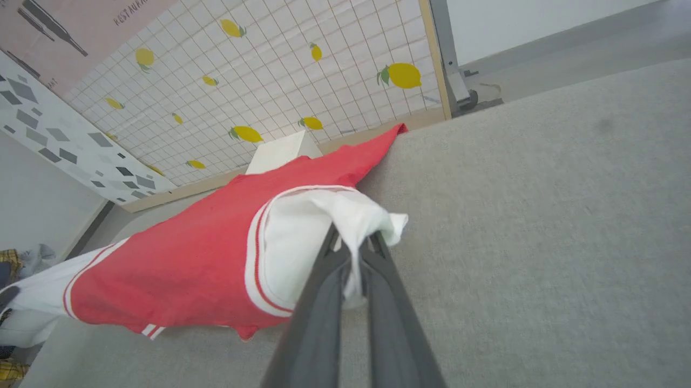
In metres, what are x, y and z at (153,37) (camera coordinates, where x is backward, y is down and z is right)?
(-0.742, -0.445, -0.556)

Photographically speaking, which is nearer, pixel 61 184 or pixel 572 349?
pixel 572 349

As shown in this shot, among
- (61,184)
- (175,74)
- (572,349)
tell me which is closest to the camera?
(572,349)

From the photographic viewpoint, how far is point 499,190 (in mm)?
235

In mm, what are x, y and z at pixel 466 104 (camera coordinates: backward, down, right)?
(-825, -274, 375)

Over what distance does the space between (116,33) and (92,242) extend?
1.508m

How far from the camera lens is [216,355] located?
9.73 inches

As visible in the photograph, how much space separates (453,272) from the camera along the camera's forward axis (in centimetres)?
20.5

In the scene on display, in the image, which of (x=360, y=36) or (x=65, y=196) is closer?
(x=360, y=36)

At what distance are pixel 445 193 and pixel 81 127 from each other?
4.707 feet

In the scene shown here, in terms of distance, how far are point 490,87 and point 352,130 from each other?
0.479 m

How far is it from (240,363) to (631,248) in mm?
311

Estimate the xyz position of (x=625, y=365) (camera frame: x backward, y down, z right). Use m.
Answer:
(-0.136, 0.095, 0.153)

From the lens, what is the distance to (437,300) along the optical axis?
19.7 cm

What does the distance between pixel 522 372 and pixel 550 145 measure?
0.198 metres

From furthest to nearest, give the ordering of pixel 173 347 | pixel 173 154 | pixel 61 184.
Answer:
pixel 61 184 → pixel 173 154 → pixel 173 347

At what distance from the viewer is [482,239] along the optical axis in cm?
21.2

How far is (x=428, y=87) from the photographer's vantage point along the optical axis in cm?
78.0

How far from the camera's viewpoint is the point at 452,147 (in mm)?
297

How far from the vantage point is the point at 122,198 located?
143.9cm

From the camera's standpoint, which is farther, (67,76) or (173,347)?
(67,76)

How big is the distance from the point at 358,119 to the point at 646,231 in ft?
2.593

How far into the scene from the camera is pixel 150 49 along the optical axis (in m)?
0.770
